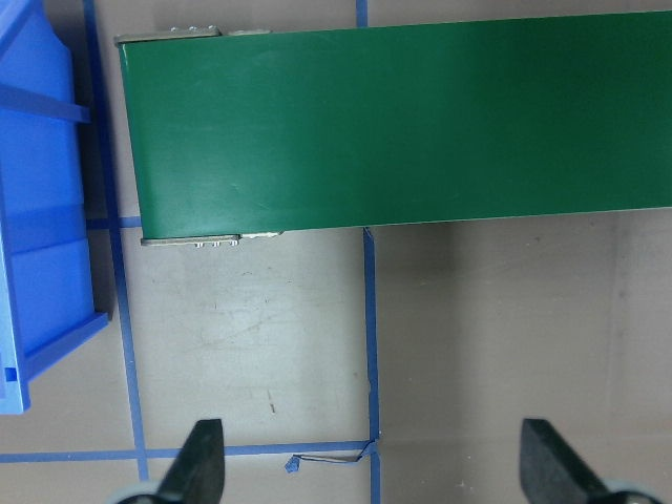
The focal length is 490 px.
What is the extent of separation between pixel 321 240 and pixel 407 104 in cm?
15.2

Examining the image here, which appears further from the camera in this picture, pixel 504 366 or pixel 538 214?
pixel 504 366

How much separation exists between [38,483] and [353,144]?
1.560ft

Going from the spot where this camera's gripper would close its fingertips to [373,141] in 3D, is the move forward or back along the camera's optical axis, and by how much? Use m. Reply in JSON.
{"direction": "forward", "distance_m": 0.221}

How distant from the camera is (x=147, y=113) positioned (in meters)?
0.38

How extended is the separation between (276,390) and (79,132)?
30.7 cm

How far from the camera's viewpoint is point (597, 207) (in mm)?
388

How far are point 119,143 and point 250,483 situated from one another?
0.36m

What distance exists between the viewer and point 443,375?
0.49 metres

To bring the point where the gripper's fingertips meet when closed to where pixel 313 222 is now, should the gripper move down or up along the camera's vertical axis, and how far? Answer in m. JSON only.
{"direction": "up", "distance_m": 0.083}

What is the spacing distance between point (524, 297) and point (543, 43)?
0.23 meters

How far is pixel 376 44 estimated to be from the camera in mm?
370

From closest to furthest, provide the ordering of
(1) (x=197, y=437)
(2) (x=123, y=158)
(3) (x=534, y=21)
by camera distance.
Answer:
(1) (x=197, y=437)
(3) (x=534, y=21)
(2) (x=123, y=158)

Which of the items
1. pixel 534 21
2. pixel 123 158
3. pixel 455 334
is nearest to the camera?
pixel 534 21

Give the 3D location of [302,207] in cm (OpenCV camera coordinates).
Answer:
(-2.9, -3.7, 38.8)

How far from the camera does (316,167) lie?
0.38 meters

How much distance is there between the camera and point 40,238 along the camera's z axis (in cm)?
38.2

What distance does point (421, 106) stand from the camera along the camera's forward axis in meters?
0.38

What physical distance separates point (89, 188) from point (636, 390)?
22.49 inches

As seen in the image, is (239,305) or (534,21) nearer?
(534,21)

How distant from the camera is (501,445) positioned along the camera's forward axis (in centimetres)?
50.1

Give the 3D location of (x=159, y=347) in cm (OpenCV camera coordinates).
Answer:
(-17.7, 9.2, 48.1)

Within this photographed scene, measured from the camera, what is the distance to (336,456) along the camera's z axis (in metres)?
0.50

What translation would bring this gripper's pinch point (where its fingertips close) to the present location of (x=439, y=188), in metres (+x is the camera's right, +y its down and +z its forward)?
(0.067, -0.109, 0.226)

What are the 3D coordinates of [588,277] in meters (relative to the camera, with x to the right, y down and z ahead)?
(0.242, 0.023, 0.472)

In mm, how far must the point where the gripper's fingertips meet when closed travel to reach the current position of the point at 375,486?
395
